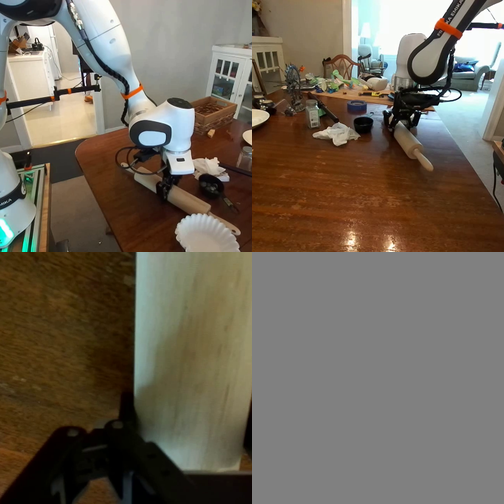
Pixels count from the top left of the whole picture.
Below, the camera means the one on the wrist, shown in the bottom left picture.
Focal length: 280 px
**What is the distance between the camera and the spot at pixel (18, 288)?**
~155 millimetres.

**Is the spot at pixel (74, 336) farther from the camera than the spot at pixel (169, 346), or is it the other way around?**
The spot at pixel (74, 336).

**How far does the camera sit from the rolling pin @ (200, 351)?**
~116 millimetres.

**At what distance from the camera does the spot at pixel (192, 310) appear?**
~111 millimetres.

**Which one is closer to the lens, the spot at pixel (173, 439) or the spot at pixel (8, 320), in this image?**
The spot at pixel (173, 439).

